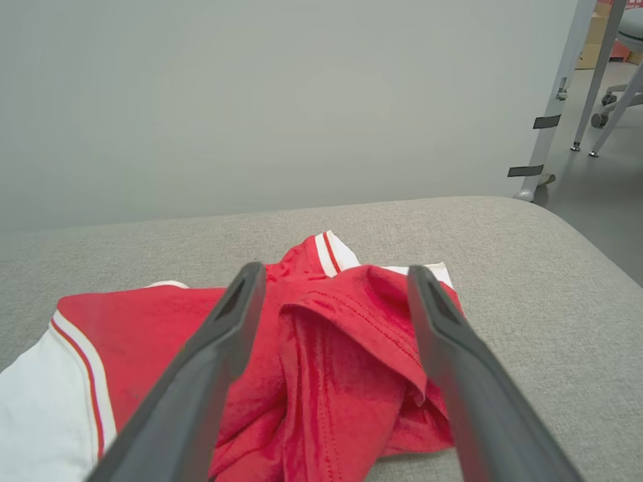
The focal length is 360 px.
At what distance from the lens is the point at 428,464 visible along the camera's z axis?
0.206m

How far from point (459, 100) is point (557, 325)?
1.422ft

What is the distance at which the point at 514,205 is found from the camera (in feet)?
1.509

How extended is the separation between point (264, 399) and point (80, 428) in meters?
0.132

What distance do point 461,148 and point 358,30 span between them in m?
0.274

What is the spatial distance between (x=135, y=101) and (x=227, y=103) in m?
0.151

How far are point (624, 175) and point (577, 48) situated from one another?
3.430ft

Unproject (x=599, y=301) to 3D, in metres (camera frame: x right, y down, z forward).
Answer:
(0.245, 0.054, 0.306)

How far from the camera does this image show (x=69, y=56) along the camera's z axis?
0.530 meters

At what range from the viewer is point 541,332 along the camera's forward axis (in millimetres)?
281

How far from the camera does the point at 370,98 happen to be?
0.585 meters

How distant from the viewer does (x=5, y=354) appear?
0.277 m

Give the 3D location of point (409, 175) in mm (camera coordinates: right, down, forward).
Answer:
(166, -125, 671)

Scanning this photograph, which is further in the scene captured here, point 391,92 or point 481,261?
point 391,92

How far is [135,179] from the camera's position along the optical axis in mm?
657

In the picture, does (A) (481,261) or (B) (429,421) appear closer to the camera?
(B) (429,421)

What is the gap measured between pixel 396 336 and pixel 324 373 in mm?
44

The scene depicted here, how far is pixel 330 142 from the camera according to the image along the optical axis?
62.8 cm

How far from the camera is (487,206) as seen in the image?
45.0 centimetres

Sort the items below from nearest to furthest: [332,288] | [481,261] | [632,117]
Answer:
1. [332,288]
2. [481,261]
3. [632,117]

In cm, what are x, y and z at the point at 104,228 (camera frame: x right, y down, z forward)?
(-27.1, -1.5, 44.1)

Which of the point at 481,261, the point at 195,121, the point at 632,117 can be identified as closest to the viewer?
the point at 481,261

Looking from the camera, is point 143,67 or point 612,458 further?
point 143,67
